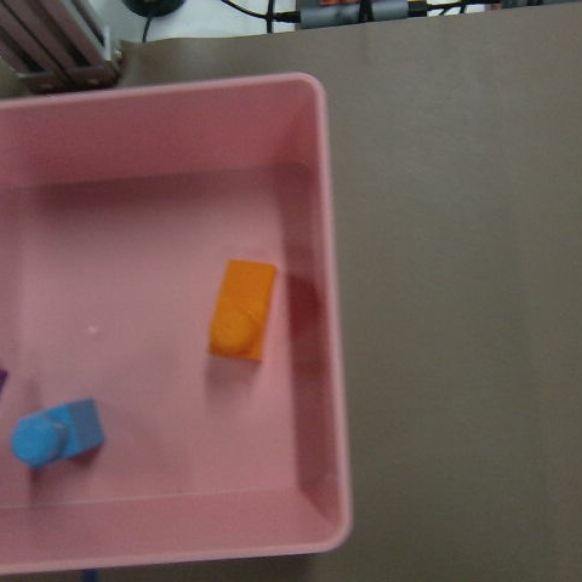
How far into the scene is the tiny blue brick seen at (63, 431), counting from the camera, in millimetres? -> 327 millimetres.
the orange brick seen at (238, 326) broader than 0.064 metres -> No.
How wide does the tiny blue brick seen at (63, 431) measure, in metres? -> 0.031 metres.
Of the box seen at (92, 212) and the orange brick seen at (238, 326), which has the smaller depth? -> The orange brick.
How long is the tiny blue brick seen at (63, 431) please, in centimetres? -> 5.7 centimetres.
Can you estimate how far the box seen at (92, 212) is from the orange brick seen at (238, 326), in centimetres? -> 15.4 centimetres.
